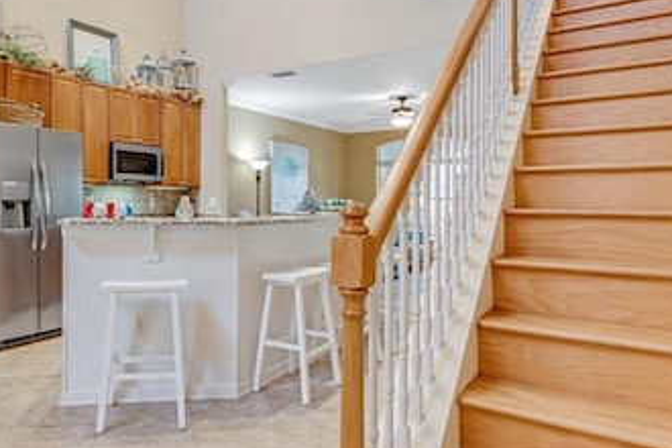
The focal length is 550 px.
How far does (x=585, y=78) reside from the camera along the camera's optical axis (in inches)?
115

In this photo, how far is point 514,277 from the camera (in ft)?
6.68

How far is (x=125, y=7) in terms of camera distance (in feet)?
19.0

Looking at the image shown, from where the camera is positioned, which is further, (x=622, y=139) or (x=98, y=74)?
(x=98, y=74)

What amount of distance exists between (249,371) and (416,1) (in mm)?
3742

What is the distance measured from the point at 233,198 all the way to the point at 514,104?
485cm

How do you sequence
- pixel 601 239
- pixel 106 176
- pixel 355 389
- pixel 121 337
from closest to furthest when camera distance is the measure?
pixel 355 389 → pixel 601 239 → pixel 121 337 → pixel 106 176

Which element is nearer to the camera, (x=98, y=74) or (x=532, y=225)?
(x=532, y=225)

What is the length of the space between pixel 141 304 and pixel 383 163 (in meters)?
7.24

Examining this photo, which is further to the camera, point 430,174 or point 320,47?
point 320,47

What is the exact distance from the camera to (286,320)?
3.64m

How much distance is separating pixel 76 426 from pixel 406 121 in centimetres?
576

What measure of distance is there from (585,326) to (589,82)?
60.0 inches

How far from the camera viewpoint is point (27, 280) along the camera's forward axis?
394cm

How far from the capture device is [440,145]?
1.83 meters

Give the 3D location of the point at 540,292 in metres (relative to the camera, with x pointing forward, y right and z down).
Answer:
(2.00, 0.66, 0.23)

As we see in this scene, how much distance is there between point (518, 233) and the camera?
225cm

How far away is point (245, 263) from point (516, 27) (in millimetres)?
1821

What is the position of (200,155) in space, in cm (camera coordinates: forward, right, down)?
(635, -164, -81)

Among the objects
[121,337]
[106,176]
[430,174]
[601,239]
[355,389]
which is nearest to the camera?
[355,389]

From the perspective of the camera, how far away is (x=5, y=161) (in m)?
3.77

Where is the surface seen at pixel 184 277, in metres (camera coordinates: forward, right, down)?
(3.04, -0.88, 0.31)

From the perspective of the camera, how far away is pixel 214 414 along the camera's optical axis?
2845 mm
